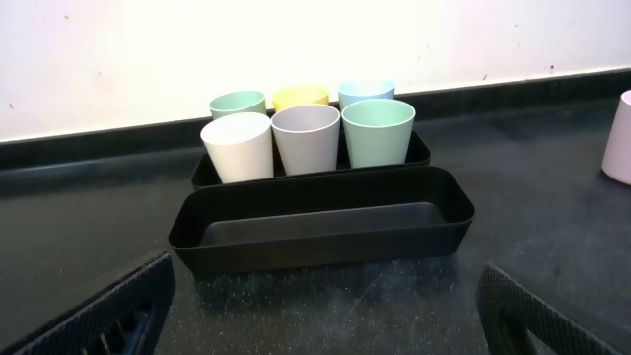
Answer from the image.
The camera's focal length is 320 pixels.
Operator: Discarding the one that sits lower in the picture, which of the yellow cup @ [299, 95] or the stored white cup @ [240, 159] is kept?
Robot: The yellow cup.
Operator: Scanning the photo from top to bottom, do you reach the stored white cup @ [240, 159] after the yellow cup @ [299, 95]?
Robot: Yes.
